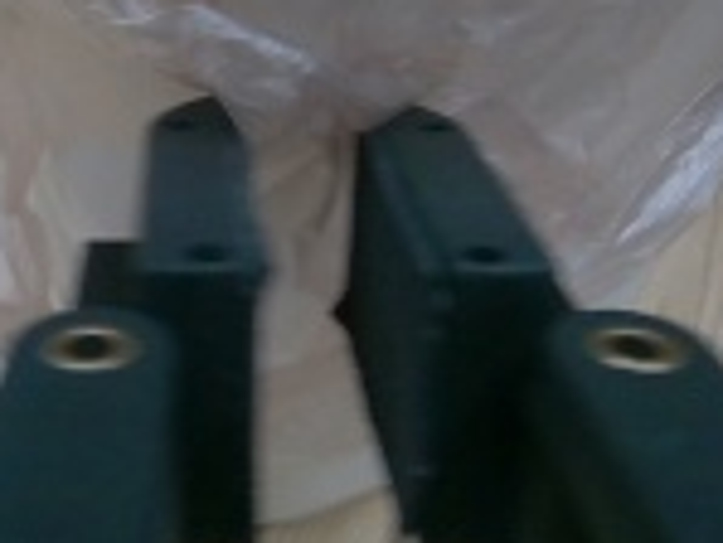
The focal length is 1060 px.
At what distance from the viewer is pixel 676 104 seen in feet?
0.489

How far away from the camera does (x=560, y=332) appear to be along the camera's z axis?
80 millimetres

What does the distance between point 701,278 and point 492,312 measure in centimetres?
18.5

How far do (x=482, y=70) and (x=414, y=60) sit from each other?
0.035ft

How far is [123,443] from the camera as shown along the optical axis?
0.065 m

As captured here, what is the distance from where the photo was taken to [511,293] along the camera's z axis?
82mm

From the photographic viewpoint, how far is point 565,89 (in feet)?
0.424

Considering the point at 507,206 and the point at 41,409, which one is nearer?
the point at 41,409

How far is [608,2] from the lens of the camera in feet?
0.374

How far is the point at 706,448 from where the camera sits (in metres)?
0.069

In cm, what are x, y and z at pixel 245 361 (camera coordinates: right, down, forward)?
(-0.9, 0.7, 8.2)

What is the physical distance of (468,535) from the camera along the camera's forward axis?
0.296 ft

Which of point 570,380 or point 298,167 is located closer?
point 570,380

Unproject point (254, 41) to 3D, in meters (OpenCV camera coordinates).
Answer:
(-0.010, -0.022, 0.099)

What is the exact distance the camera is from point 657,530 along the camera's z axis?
0.063 metres

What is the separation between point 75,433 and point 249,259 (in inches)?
0.87

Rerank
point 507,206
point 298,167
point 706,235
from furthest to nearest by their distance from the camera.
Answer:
point 706,235 > point 298,167 > point 507,206

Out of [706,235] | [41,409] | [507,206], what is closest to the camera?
[41,409]

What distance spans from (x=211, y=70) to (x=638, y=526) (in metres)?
0.059

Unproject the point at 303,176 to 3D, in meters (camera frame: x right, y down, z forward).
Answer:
(-0.007, -0.011, 0.119)

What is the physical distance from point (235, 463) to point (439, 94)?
0.163 feet

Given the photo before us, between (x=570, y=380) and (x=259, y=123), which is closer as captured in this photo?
(x=570, y=380)
